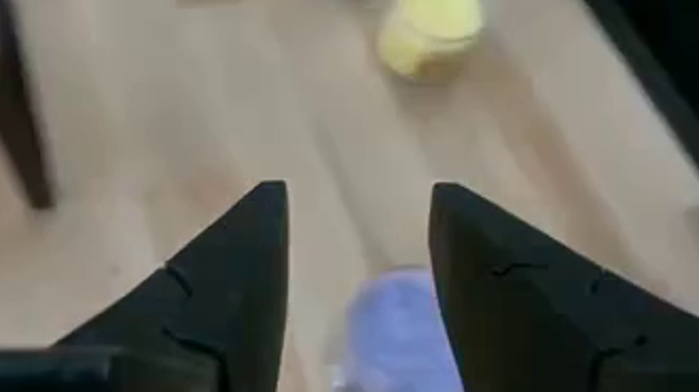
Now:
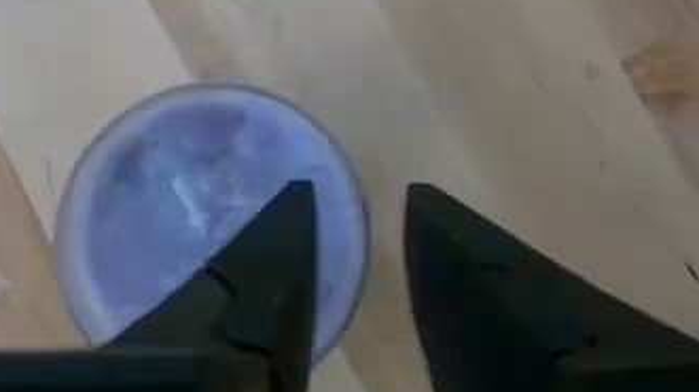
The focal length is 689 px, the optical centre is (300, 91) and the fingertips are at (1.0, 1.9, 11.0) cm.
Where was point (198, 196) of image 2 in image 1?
[407, 318]
